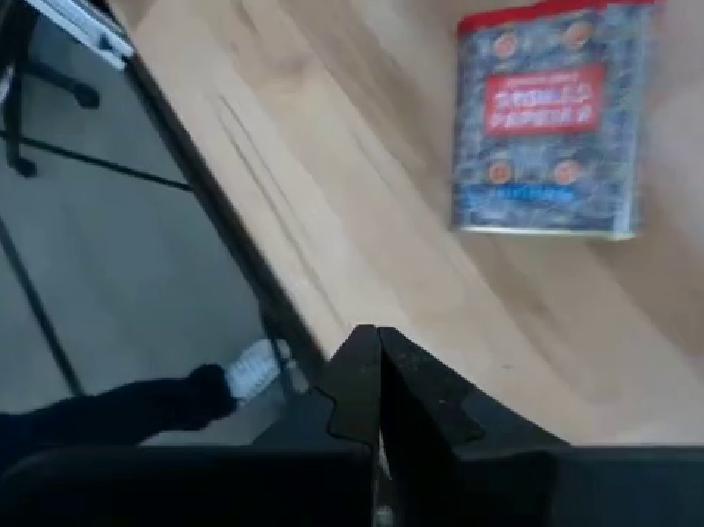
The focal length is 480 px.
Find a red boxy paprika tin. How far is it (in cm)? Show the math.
Position in the image: (557, 55)
Endpoints: (457, 112), (639, 118)
Size in the image = sqrt((639 - 457)**2 + (118 - 112)**2) = 182 px
Actual size ~ 5.8 cm
Distance from the camera = focal length * actual size / size in the image = 480 * 5.8 / 182 = 15.3 cm
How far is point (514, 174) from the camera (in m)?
0.17
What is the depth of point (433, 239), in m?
0.23
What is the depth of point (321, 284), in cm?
26.5
